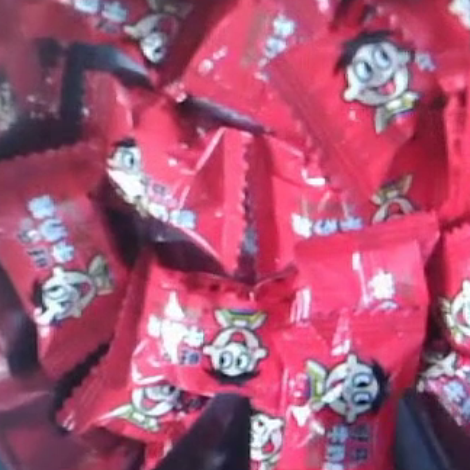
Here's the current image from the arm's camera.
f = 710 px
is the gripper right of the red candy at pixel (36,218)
yes
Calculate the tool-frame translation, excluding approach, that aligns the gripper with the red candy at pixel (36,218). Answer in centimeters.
left by 5.6 cm; up by 2.9 cm
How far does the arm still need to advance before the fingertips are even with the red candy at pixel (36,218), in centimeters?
approx. 3.5 cm
